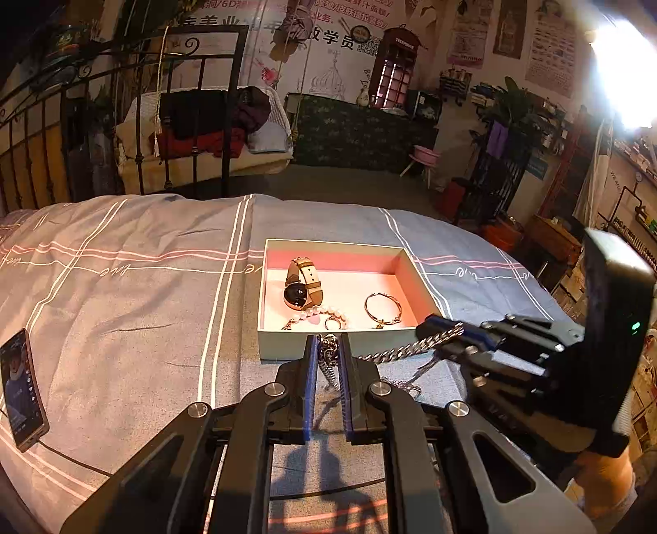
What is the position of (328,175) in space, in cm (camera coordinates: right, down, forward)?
(0.3, -97.8, 229.7)

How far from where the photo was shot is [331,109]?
2089 mm

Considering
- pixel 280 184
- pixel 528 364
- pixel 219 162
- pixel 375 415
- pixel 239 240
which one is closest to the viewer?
pixel 375 415

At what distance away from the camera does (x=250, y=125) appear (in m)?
1.360

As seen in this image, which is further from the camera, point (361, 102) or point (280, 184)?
point (361, 102)

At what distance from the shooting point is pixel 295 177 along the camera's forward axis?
2081mm

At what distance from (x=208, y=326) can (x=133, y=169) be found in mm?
1353

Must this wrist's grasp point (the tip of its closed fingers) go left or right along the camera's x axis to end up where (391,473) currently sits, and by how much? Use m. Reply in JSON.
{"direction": "right", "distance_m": 0.016}

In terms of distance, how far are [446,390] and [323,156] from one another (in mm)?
2549

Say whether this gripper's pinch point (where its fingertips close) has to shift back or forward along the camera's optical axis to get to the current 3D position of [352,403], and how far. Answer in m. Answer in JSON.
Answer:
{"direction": "back", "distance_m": 0.055}

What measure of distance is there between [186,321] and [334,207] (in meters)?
0.396

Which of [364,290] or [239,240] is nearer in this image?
[364,290]

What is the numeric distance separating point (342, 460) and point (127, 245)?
0.444 m

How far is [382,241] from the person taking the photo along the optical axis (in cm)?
46.5

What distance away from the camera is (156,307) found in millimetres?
260

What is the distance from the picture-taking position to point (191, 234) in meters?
0.387

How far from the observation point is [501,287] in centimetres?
44.2

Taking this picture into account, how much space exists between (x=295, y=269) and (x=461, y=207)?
199.1 cm

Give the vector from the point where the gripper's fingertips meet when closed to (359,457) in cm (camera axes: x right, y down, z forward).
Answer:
(2.7, 12.0, 4.4)

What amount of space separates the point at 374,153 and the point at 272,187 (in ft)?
4.619

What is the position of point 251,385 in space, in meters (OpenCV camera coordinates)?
(-0.073, 0.102, 0.215)

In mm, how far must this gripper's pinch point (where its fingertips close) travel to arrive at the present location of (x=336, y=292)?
209

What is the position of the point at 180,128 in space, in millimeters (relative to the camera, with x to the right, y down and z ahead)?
(-893, -895, 1133)

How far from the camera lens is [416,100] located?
2.446 metres

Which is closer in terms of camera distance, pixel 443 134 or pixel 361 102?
pixel 361 102

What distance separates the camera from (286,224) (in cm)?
44.9

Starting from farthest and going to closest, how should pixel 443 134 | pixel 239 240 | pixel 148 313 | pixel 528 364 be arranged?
1. pixel 443 134
2. pixel 239 240
3. pixel 528 364
4. pixel 148 313
